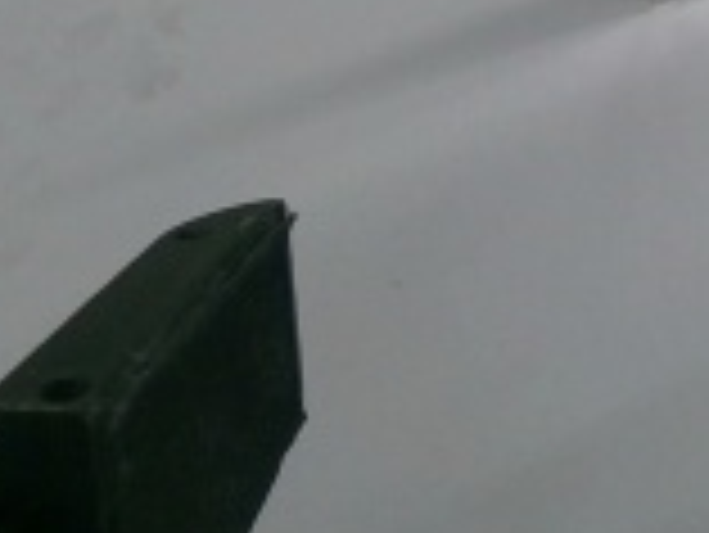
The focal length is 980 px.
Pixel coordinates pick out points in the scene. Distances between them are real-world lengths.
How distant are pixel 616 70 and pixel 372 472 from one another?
0.111m

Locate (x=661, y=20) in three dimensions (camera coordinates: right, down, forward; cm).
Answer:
(7.6, -6.2, 23.4)

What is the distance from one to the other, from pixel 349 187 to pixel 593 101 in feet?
0.196

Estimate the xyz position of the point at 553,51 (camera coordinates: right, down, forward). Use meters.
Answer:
(0.049, -0.053, 0.234)

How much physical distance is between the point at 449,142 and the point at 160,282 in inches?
5.76

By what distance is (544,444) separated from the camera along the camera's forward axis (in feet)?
0.581

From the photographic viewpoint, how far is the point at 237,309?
0.285ft

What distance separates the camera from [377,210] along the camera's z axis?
0.217m

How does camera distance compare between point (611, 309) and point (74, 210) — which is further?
point (74, 210)

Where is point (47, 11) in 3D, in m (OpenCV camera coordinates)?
(-0.080, -0.069, 0.281)

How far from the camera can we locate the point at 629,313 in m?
0.188

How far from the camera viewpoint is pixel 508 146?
220mm

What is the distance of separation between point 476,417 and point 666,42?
0.108m

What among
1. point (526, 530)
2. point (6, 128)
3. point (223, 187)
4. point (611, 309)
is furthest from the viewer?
point (6, 128)

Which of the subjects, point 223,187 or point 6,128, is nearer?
point 223,187

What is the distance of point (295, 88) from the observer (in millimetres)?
245

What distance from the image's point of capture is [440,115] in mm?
230

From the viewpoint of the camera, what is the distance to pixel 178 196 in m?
0.231

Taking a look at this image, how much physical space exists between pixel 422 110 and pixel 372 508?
96mm

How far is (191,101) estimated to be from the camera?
249 mm

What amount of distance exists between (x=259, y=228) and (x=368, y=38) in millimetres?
165

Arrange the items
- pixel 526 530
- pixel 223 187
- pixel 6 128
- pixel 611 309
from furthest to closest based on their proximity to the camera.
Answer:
pixel 6 128
pixel 223 187
pixel 611 309
pixel 526 530

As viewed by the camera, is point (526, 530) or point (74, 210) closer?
point (526, 530)
